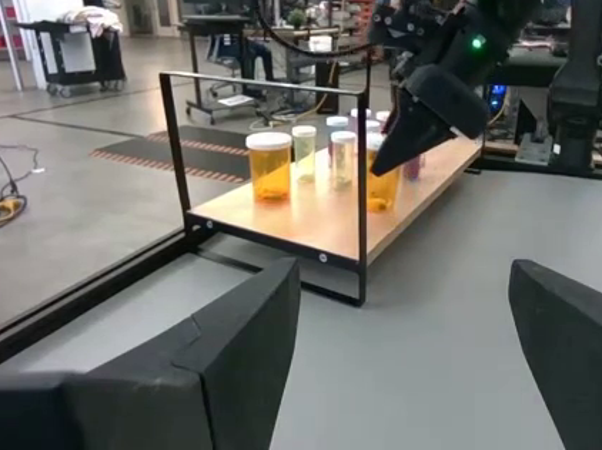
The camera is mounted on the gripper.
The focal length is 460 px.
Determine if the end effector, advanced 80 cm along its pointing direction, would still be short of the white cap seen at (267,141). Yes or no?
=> no
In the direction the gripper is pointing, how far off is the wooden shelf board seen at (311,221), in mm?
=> 312 mm
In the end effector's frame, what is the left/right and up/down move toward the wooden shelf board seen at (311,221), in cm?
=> 6.2 cm left, 11.7 cm down
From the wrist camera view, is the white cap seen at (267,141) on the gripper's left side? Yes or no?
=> yes
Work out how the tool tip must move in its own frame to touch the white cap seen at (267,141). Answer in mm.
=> 110 mm left, 51 mm down, 363 mm forward
